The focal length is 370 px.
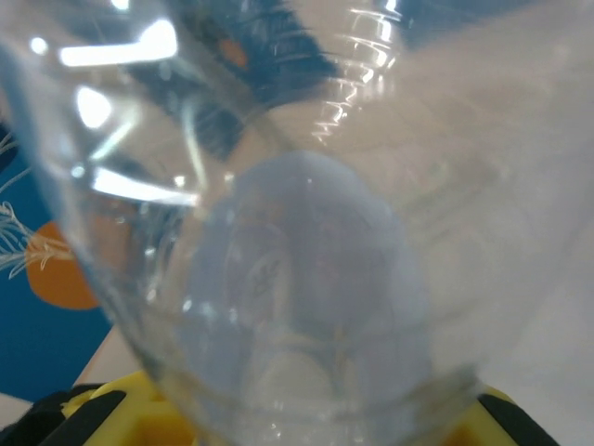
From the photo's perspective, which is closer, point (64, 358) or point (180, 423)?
point (180, 423)

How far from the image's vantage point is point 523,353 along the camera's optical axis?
300mm

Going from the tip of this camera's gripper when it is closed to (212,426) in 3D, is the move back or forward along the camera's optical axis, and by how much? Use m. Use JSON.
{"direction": "back", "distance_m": 0.034}

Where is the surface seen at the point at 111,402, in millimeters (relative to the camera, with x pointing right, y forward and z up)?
(-31, 61, -30)

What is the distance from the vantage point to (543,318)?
30.5 centimetres

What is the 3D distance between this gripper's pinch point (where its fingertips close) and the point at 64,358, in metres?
0.663

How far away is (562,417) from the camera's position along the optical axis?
26.0 centimetres

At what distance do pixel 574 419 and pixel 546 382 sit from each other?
0.092 ft

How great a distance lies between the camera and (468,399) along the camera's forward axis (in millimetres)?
64

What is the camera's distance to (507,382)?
29.6 cm

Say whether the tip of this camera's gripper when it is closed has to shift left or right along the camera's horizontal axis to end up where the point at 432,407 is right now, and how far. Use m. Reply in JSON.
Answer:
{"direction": "right", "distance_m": 0.023}

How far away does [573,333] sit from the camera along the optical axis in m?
0.285

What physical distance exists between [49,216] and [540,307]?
0.671 meters

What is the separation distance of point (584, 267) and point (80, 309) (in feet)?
2.261

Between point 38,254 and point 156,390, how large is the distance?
640 millimetres

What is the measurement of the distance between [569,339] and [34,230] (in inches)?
27.39

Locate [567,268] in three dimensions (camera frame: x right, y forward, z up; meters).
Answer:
(0.238, 0.315, -0.039)

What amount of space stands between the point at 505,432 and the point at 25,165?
0.691m

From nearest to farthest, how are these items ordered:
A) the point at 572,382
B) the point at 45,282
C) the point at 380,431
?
1. the point at 380,431
2. the point at 572,382
3. the point at 45,282

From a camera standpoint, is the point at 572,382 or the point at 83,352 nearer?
the point at 572,382

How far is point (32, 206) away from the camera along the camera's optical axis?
570mm

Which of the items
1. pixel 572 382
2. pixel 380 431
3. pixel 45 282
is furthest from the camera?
pixel 45 282

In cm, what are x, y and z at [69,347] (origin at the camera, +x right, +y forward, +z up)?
(-37.7, 60.2, -20.8)

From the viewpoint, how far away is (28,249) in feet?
1.862

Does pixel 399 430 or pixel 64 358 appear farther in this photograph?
pixel 64 358

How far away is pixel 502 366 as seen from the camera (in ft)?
1.002

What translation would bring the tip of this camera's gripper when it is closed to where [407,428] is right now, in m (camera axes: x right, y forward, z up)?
(0.017, -0.034, 0.000)
